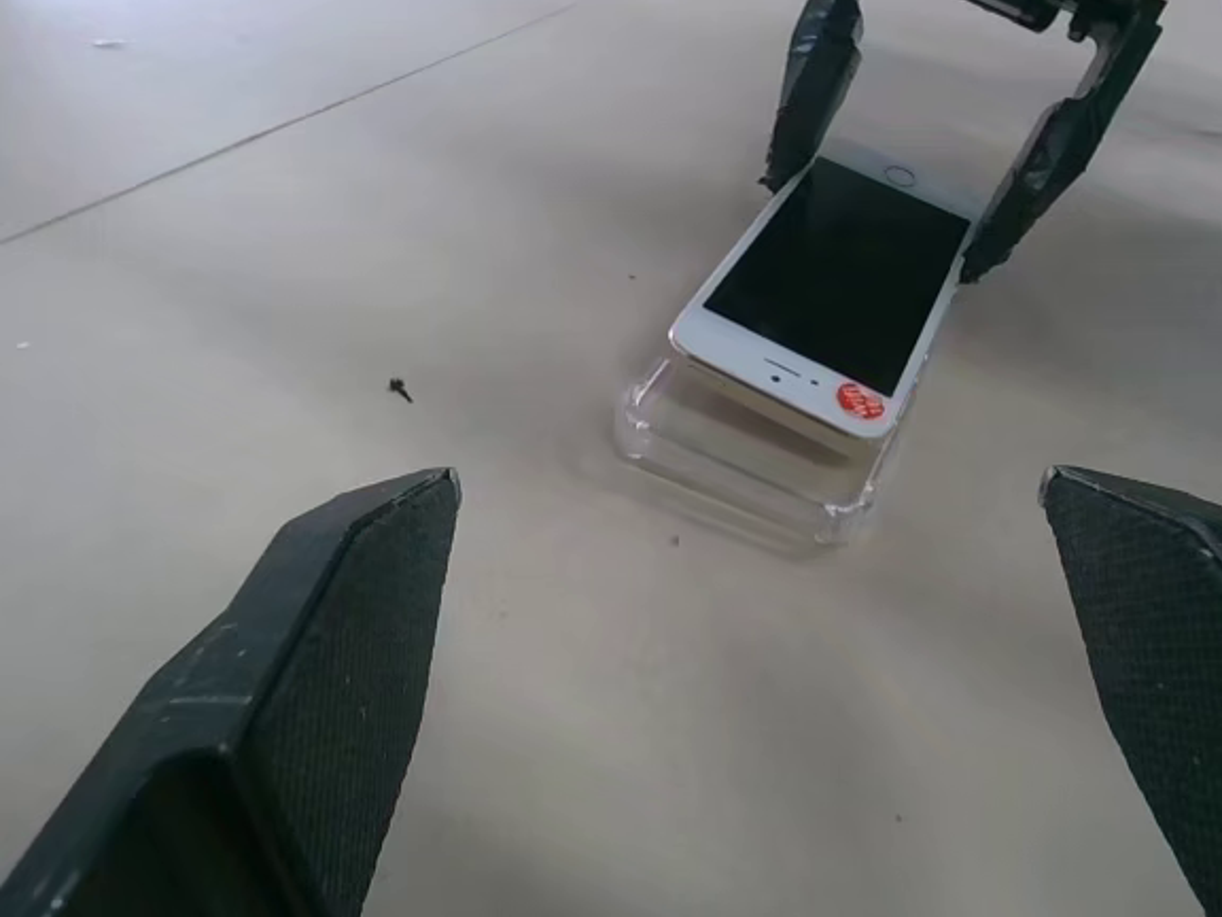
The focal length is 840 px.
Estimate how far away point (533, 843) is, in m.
0.115
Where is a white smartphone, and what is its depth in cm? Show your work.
Location: (813, 325)
Edges: (743, 237), (930, 341)
Size in the image = √((930 − 743)² + (341 − 237)²) = 214 px
Real size ≈ 5.4 cm
Depth = focal length × real size / size in the image = 840 × 5.4 / 214 = 21.2 cm
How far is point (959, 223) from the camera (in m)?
0.235
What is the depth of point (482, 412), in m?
0.178
